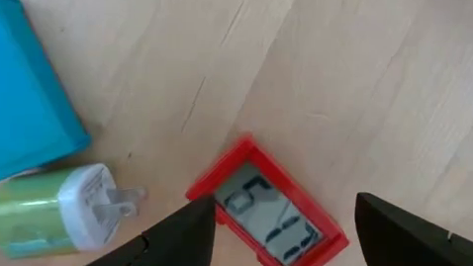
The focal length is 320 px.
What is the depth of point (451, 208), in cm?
14.8
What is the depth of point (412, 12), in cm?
12.9
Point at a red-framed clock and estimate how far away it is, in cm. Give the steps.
Location: (268, 223)
Edge pixels: (244, 241), (298, 185)
Size in pixels = √((298 − 244)² + (241 − 185)²) = 78 px
Real size ≈ 3.4 cm
Depth = focal length × real size ÷ size in pixels = 320 × 3.4 ÷ 78 = 13.9 cm
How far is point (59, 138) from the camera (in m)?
0.120
